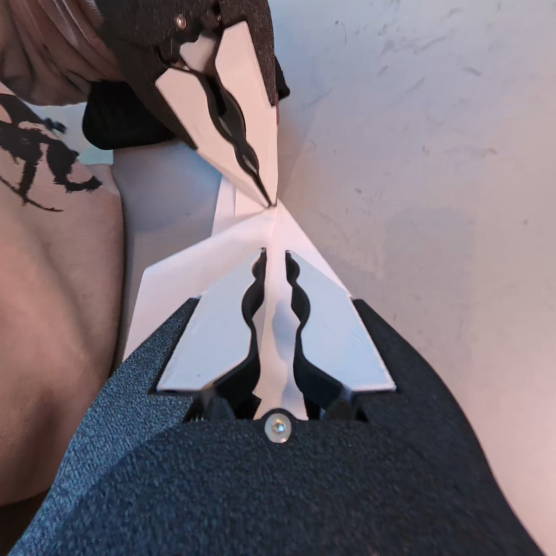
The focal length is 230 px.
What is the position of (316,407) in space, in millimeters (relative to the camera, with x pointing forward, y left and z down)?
(156, -26, 86)

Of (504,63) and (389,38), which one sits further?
(389,38)

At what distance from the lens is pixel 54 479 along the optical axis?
21.2 cm

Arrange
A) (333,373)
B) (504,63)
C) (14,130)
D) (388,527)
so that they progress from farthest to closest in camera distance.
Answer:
1. (14,130)
2. (504,63)
3. (333,373)
4. (388,527)

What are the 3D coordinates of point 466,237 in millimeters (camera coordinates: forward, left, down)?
(142, -114, -25)

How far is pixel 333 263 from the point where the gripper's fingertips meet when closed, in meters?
0.044

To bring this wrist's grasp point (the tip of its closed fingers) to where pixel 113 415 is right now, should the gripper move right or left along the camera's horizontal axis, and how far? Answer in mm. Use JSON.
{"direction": "left", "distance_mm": 41}

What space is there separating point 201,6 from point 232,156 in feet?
0.232

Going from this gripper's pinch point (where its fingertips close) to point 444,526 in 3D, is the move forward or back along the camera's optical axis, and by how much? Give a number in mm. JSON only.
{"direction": "back", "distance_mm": 113}

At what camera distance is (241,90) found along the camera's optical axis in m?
0.142

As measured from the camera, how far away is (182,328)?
82mm

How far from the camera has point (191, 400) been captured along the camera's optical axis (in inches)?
2.39

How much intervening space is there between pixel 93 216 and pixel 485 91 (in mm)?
340

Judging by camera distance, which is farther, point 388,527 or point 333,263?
point 333,263

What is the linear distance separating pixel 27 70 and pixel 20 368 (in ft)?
1.036

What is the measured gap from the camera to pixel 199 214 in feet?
0.728

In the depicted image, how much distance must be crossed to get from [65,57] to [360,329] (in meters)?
0.393

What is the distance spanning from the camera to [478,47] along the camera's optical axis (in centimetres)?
15.7

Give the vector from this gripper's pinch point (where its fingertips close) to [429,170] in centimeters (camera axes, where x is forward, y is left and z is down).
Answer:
(0.3, -10.1, -5.7)

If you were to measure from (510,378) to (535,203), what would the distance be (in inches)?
3.89

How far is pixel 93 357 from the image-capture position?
0.218 m

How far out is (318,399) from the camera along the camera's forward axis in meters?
0.073

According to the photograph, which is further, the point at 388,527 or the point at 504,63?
the point at 504,63

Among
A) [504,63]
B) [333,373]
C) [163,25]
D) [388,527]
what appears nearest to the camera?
[388,527]

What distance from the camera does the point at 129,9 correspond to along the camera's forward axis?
4.80 inches

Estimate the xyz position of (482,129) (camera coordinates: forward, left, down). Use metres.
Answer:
(0.148, -0.130, -0.094)
